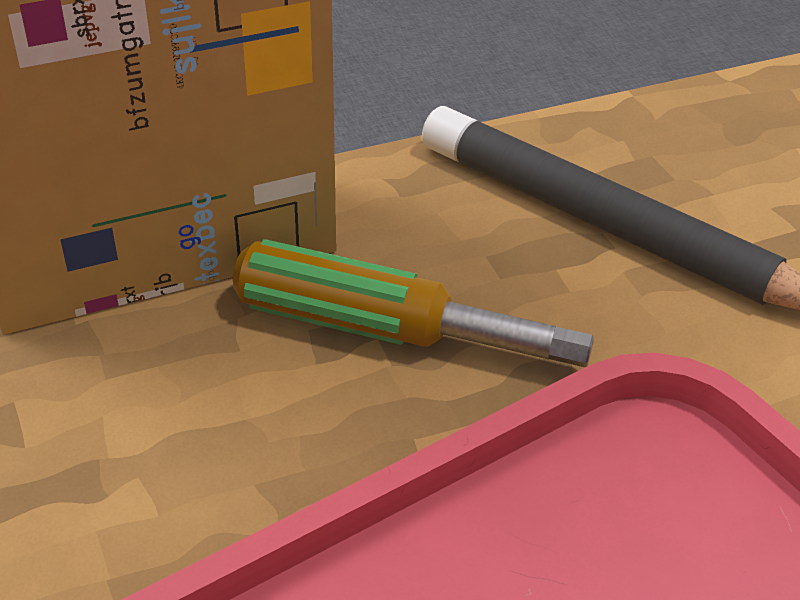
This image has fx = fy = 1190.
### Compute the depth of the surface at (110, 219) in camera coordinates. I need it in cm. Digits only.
30.6

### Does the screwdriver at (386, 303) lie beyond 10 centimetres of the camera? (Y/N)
Y

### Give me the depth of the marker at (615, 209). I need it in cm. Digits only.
34.4

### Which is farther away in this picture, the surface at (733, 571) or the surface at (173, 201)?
surface at (173, 201)

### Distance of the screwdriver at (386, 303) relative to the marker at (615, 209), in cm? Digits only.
8.0

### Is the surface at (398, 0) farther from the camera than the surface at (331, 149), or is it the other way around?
surface at (398, 0)

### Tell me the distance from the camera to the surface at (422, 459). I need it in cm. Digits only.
27.3

